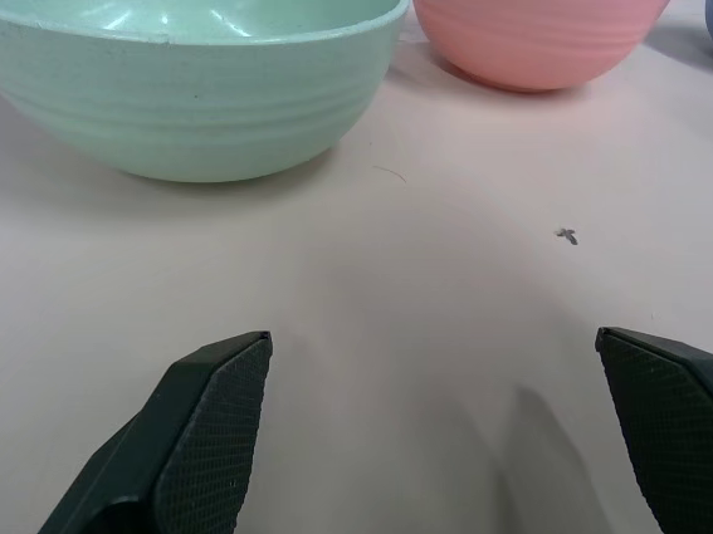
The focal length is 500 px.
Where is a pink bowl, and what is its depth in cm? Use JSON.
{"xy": [517, 44], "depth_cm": 22.1}
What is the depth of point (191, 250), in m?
0.140
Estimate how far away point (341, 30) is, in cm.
12.0
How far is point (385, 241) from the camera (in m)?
0.154
